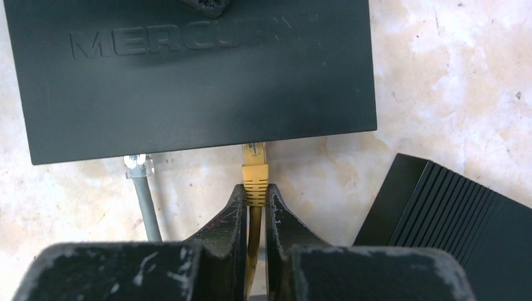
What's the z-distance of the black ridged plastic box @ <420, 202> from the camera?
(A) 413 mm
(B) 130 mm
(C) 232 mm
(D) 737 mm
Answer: (B) 130 mm
